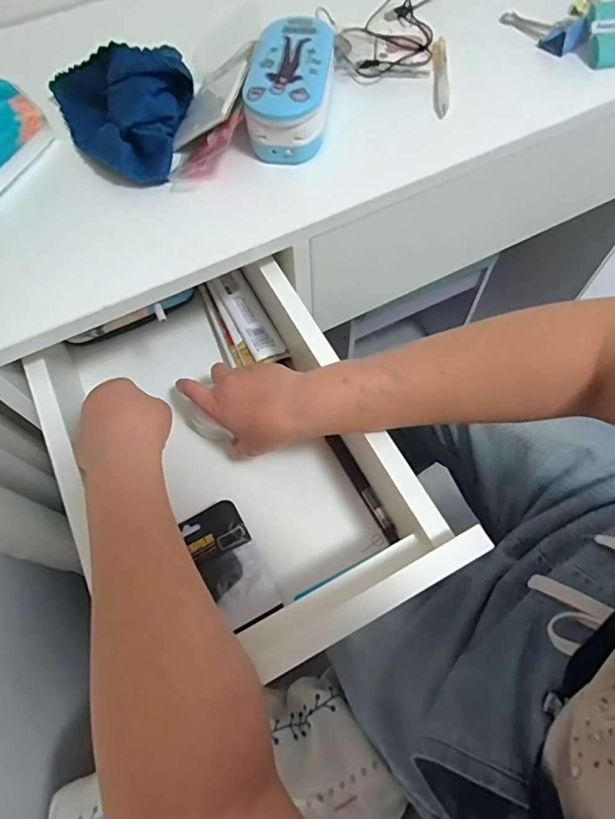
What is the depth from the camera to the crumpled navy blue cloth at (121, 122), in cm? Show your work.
Edge pixels: (48, 88), (193, 88)
Physical size parallel to the image plane: about 14.5 cm
Size in pixels = 193 - 48 = 145 px
Focal length: about 470 px
Distance = focal length * physical size / size in pixels = 470 * 14.5 / 145 = 47.0 cm
